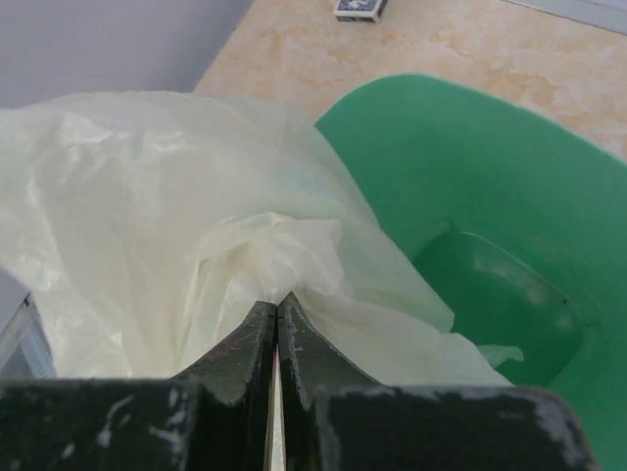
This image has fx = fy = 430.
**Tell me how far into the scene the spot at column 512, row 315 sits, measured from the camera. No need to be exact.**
41 centimeters.

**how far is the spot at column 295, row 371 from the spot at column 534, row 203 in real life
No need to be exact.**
24 centimeters.

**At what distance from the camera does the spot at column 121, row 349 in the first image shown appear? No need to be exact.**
17 centimeters.

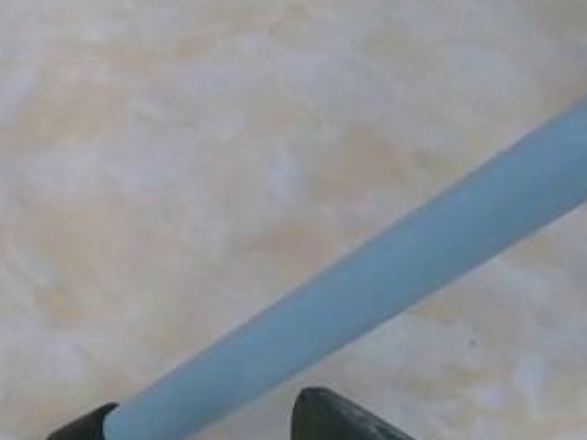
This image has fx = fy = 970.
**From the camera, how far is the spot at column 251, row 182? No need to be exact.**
28 centimeters.

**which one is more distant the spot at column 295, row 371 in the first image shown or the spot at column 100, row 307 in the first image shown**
The spot at column 100, row 307 in the first image shown.

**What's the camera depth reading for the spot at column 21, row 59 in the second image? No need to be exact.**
29 centimeters.

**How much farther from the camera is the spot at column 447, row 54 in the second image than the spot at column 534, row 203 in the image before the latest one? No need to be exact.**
5 centimeters.

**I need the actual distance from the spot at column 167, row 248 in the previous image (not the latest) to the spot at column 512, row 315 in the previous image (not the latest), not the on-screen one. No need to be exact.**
36 centimeters.

